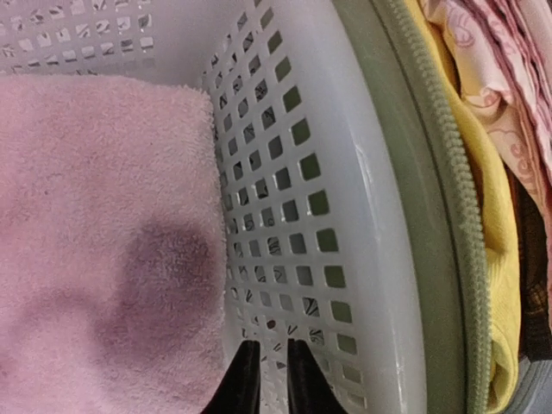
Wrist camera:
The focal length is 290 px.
**Which vertical rule-of-thirds line is the towel at pixel (114, 252) farther from: right or left? Format: JSON**
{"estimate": "right"}

**Moving sideways at a steady speed, the towel at pixel (114, 252) would exit the picture quickest by heading which way, left or right? Format: JSON**
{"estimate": "left"}

